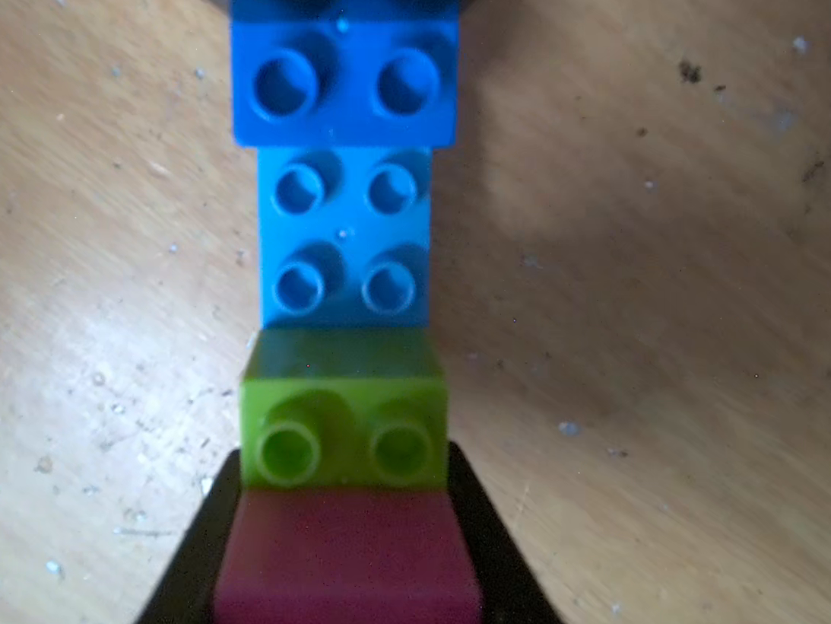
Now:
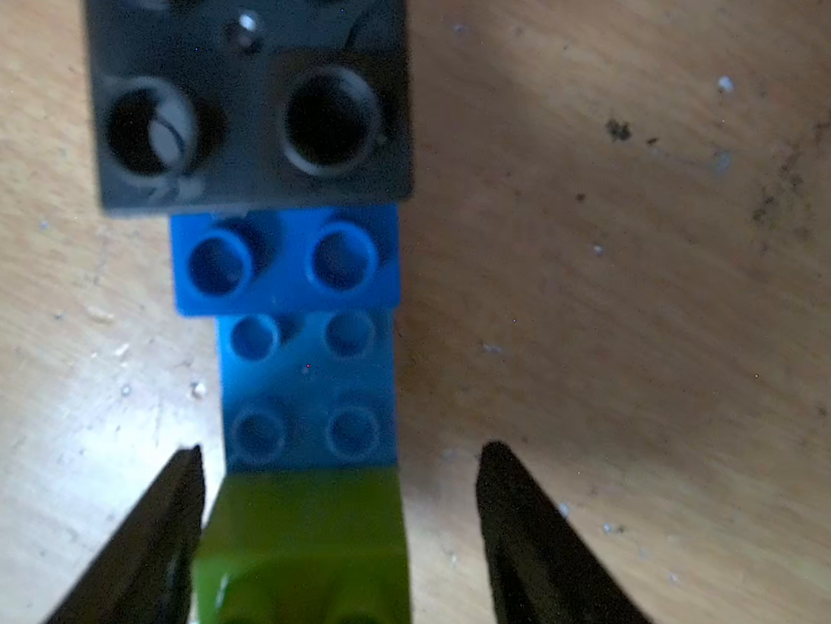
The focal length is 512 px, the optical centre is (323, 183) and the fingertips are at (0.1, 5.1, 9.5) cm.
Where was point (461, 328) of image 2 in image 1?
[504, 240]
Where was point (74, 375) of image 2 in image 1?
[125, 225]
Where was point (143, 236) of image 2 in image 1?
[212, 99]
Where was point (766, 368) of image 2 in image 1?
[786, 324]
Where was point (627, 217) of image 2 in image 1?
[682, 158]
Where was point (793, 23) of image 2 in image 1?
out of view
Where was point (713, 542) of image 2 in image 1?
[707, 480]
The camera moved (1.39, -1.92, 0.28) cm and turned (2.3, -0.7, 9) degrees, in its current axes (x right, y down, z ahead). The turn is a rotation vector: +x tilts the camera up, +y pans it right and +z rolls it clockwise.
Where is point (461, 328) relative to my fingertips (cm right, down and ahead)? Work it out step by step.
In image 1: (504, 240)
Lens distortion: small
Corrected for the turn = (504, 240) rotated by (-2.3, 0.7, -9) degrees = (520, 231)
Shift in y = 231 - 328 = -97 px
Pixels from centre = 231 - 183 = 48 px
Depth = (focal length * move down - pixels from centre * move ahead) / shift = (512 * (-1.92) - 48 * 0.28) / (-97) = (-983.04 - 13.44) / (-97) = -996.48 / (-97) = 10.3 cm
Right of the camera ≈ 2.8 cm
Down from the camera ≈ 2.7 cm
Offset = (right, down, depth) - fingertips = (2.8, 2.7, 10.3) - (0.1, 5.1, 9.5) = (2.7, -2.4, 0.8) cm
Between the fingers? no
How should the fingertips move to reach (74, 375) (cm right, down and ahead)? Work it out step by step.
In image 1: (125, 225)
Lens distortion: small, but non-square pixels can throw off triangulation
Depth ≈ 11.4 cm
Right of the camera ≈ -5.6 cm
Down from the camera ≈ 4.0 cm
Offset = (right, down, depth) - fingertips = (-5.6, 4.0, 11.4) - (0.1, 5.1, 9.5) = (-5.7, -1.1, 1.9) cm
Between the fingers? no
